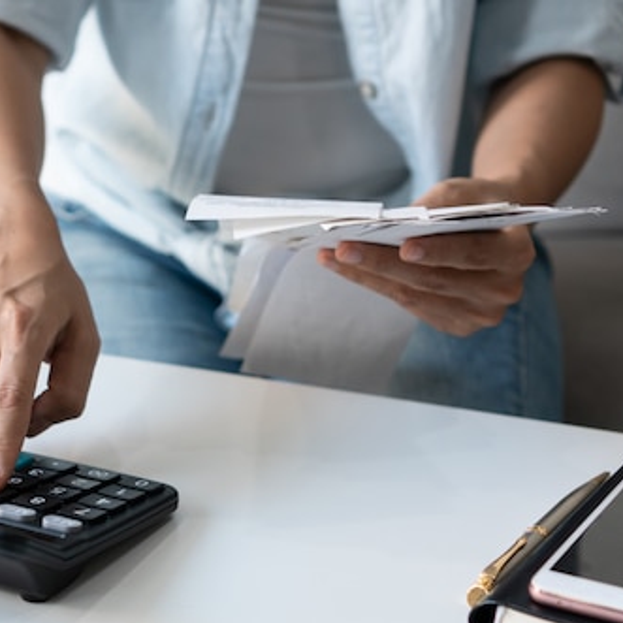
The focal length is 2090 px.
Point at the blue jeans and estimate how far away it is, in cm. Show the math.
Pixel: (424, 367)
Edges: (85, 285), (559, 371)
Size in the image = sqrt((559 - 85)**2 + (371 - 285)**2) = 482 px
Physical size ~ 28.0 cm
Depth = focal length * physical size / size in the image = 2090 * 28.0 / 482 = 121.4 cm
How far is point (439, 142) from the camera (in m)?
1.236
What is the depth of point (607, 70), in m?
1.236
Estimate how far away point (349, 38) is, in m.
1.222
